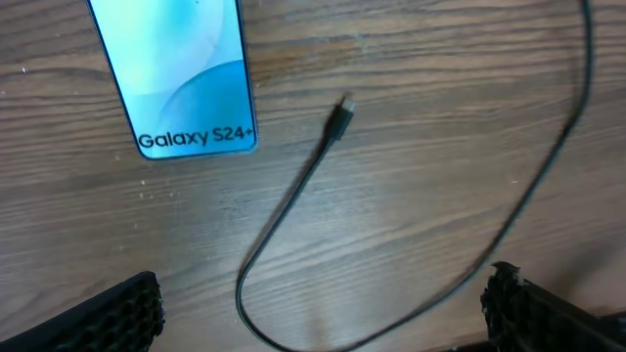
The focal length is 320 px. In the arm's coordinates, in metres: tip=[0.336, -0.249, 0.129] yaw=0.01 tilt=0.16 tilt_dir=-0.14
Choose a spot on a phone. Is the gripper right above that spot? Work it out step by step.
Phone: at (172, 39)
Where the gripper would land: (281, 133)
Gap right in the image ≈ -0.057 m
Gap up in the image ≈ 0.061 m
Image right, in the arm's axes = (cos(yaw), sin(yaw)) = (cos(0.01), sin(0.01)) = (1.000, 0.010)
Image up, in the arm's axes = (-sin(yaw), cos(yaw)) = (-0.010, 1.000)
Move = gap right × image right + gap up × image up = -0.057 × (1.000, 0.010) + 0.061 × (-0.010, 1.000) = (-0.058, 0.060) m
New position = tip + move = (0.336, -0.249) + (-0.058, 0.060) = (0.278, -0.189) m
Length of the move = √((-0.058)² + 0.060²) = 0.083 m
Lined up (within 0.02 m)? 0.083 ≥ 0.02, so no
